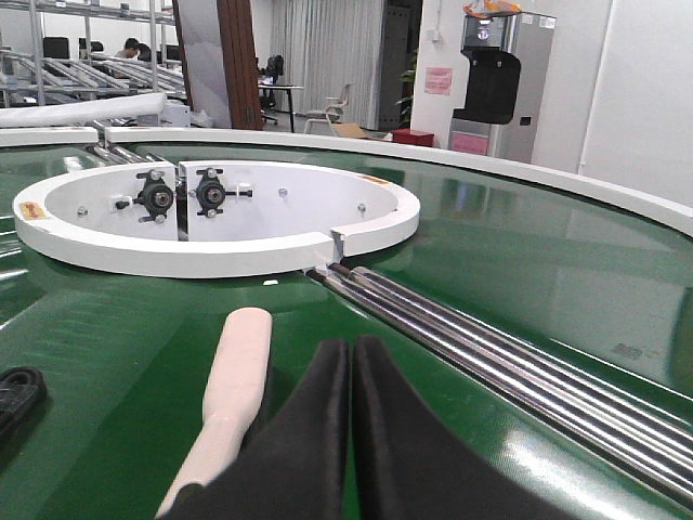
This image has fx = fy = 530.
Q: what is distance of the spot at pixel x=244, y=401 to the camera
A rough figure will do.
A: That's 32cm.
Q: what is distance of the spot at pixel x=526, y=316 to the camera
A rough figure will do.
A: That's 60cm.
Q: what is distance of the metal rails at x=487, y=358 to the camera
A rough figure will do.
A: That's 51cm.
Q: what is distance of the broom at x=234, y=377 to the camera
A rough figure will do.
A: That's 35cm.
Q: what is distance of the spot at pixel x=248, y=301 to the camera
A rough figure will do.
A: That's 59cm.
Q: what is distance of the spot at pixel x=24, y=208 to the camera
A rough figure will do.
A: That's 72cm.
